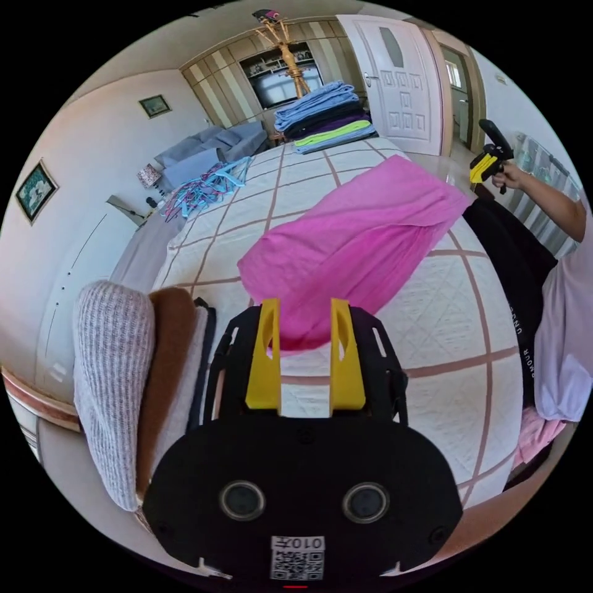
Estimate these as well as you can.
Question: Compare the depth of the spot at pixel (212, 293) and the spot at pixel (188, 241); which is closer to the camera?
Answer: spot at pixel (212, 293)

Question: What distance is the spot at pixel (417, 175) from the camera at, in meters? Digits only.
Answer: 0.332

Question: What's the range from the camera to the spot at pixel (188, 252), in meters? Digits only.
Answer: 0.525

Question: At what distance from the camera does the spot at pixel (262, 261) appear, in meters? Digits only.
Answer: 0.315

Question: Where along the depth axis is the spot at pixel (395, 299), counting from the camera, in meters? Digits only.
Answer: 0.245

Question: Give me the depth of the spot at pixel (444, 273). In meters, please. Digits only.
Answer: 0.232

